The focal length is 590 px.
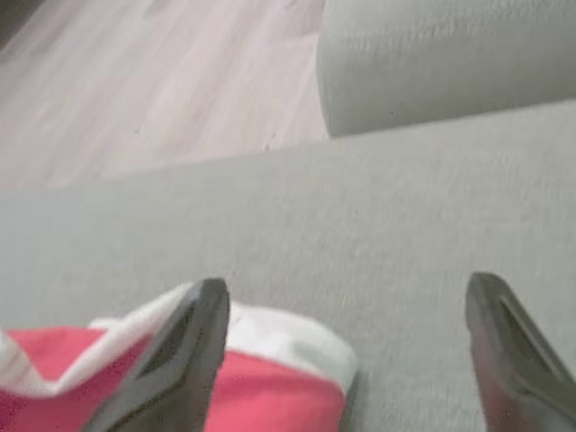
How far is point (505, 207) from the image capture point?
246mm

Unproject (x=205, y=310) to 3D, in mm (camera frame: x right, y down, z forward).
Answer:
(-14, 16, 101)

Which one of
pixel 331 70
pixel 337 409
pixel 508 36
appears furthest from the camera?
pixel 331 70

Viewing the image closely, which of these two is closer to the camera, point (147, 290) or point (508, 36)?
point (147, 290)

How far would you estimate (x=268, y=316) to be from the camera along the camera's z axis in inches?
8.95

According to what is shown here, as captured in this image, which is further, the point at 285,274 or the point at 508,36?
the point at 508,36

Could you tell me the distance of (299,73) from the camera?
1.161m

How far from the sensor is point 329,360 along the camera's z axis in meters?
0.210

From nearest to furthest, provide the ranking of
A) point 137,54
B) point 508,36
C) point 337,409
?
1. point 337,409
2. point 508,36
3. point 137,54

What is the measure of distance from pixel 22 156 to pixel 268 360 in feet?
5.034

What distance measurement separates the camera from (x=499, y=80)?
43.3cm

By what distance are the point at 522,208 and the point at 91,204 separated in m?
0.315

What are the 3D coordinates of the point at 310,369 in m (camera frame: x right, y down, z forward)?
(0.008, 0.054, 0.203)

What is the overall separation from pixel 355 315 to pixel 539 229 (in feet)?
0.270

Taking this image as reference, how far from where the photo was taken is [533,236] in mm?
227

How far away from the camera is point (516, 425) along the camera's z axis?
3.06 inches

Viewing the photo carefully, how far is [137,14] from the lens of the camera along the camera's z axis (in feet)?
6.053

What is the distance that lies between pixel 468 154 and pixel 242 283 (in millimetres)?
128

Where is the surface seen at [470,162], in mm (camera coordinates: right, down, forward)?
(88, -26, 282)

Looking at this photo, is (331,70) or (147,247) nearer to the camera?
(147,247)

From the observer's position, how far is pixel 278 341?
210 mm

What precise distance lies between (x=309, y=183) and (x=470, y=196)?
0.100m
